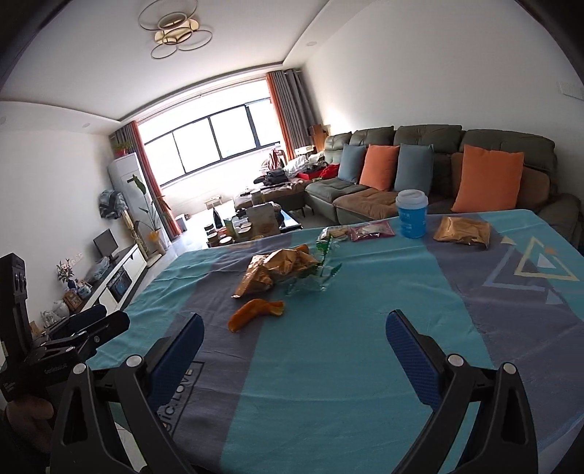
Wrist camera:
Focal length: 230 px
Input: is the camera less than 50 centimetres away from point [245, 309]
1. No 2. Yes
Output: 2
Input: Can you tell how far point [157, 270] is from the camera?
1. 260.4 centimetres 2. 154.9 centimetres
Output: 1
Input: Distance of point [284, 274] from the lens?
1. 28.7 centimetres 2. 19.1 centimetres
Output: 1
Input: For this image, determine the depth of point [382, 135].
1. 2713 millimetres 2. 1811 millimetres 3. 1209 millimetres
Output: 2
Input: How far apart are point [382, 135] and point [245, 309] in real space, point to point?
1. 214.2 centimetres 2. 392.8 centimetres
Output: 1
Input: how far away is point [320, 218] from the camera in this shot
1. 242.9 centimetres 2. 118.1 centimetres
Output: 1
